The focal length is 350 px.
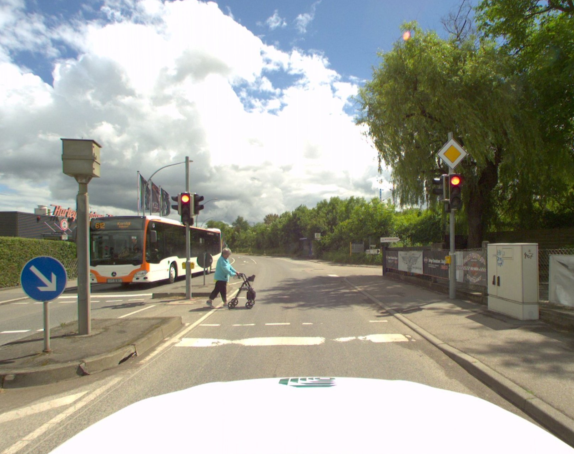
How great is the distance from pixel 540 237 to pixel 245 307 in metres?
16.3

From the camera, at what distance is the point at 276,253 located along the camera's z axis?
2934 inches

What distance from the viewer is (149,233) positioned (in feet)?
45.7

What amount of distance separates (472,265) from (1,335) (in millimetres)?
10069

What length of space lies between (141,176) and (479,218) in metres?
25.7

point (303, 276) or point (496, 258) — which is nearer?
point (496, 258)

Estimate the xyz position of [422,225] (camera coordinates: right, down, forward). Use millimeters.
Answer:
(14185, -51, 35463)

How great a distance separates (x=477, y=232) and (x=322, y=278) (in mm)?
9813

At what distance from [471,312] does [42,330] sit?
8549 millimetres

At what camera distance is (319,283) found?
14117 millimetres

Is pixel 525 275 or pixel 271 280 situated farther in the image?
pixel 271 280

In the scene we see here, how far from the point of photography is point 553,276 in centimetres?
561

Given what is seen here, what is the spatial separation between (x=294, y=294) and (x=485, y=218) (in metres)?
14.1

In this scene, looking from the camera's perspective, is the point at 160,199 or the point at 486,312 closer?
the point at 486,312

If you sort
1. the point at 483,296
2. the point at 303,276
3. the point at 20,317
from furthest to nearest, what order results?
the point at 303,276 > the point at 20,317 > the point at 483,296

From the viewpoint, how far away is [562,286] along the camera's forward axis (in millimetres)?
5393

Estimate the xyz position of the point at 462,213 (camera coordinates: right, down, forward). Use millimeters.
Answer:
(10879, -805, 20976)

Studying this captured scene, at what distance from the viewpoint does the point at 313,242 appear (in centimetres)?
4684

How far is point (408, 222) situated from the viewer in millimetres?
37240

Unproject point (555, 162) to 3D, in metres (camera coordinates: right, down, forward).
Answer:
(11.13, -2.62, 13.96)

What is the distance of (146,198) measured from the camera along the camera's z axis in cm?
3047

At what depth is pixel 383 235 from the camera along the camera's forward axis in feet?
117

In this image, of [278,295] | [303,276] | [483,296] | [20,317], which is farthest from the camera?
[303,276]
